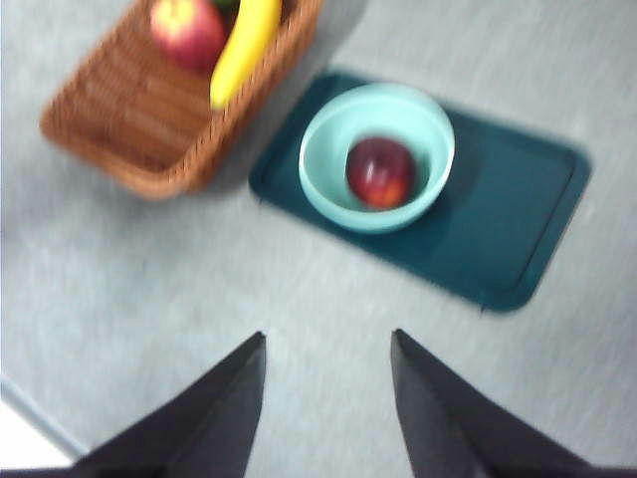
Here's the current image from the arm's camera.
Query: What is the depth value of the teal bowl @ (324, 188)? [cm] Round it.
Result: The depth is 38 cm.
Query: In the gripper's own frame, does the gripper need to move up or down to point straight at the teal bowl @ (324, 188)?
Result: Shift down.
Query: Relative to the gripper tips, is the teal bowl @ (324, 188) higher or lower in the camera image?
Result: In the camera image, the teal bowl @ (324, 188) appears higher than the gripper tips.
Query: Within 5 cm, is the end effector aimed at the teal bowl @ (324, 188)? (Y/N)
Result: Y
